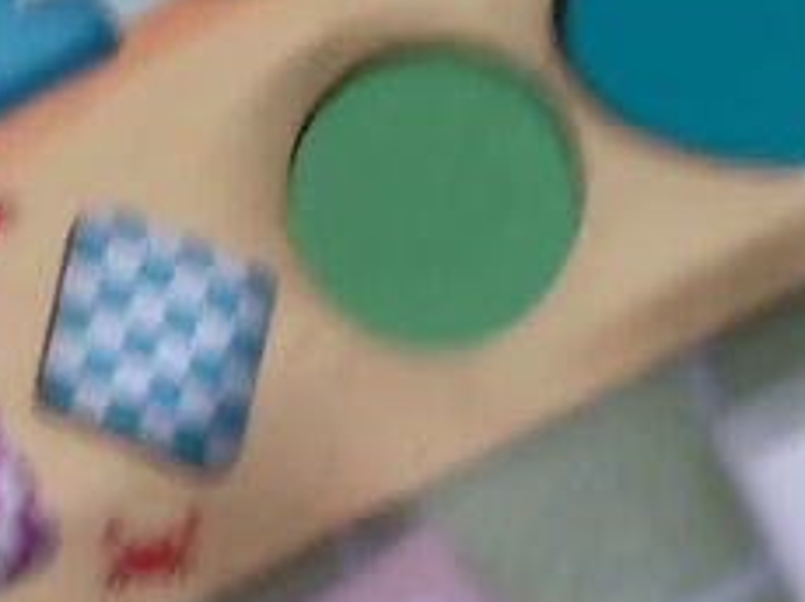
If the teal heart's image x-coordinate (increasing rightward) were mistakenly reported using the green circle's, would the value be too large or too small? Answer: Too small
Dragging a cursor across the photo from the left edge to the right edge, which would it pass first, the green circle or the teal heart? Answer: The green circle
If the photo is rotated 90 degrees clockwise, which ends up farther right: the green circle or the teal heart? Answer: The teal heart
